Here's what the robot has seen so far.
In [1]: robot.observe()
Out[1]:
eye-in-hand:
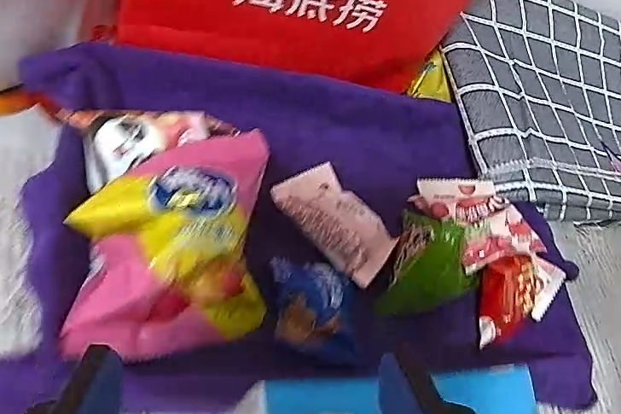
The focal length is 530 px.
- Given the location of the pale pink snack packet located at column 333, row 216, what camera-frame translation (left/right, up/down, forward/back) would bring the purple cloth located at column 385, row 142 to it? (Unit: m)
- left by 0.052 m; down by 0.055 m; back by 0.077 m
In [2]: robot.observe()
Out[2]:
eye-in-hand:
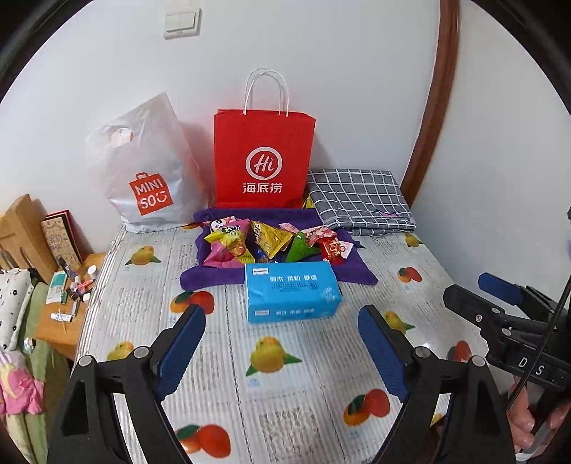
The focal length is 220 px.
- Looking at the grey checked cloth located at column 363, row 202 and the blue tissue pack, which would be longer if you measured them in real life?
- the grey checked cloth
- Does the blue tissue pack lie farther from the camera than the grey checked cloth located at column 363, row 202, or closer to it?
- closer
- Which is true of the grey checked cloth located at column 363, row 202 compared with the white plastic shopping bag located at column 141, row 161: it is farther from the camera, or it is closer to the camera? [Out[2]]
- farther
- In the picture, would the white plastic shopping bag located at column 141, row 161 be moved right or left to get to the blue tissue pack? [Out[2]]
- right
